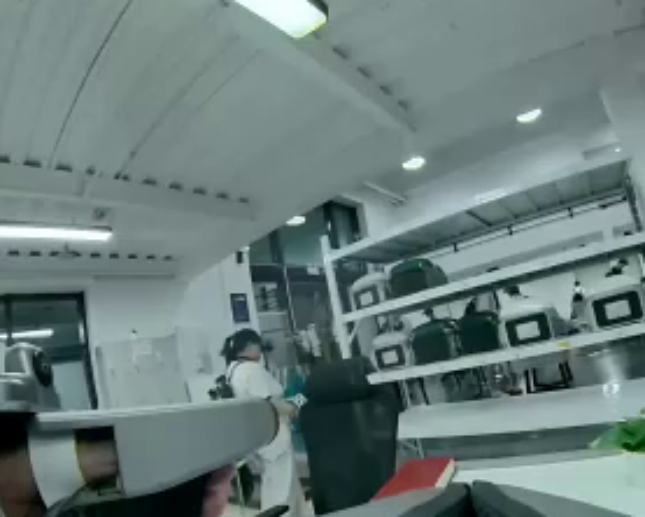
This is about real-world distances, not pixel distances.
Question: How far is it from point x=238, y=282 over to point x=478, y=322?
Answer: That's roughly 4481 mm.

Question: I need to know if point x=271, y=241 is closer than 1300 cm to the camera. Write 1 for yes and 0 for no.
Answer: 1

